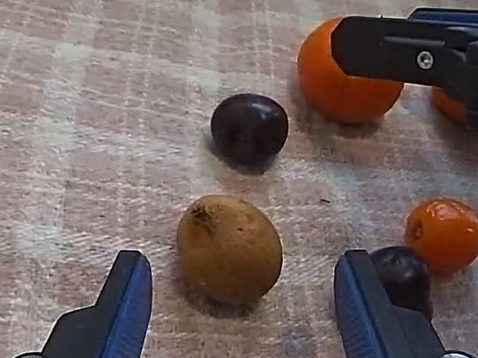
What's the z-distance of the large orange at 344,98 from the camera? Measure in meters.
~0.190 m
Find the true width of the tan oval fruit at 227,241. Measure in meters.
~0.029 m
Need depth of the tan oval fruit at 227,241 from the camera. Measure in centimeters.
~13.2 cm
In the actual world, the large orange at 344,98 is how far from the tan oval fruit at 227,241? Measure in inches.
~3.2 in
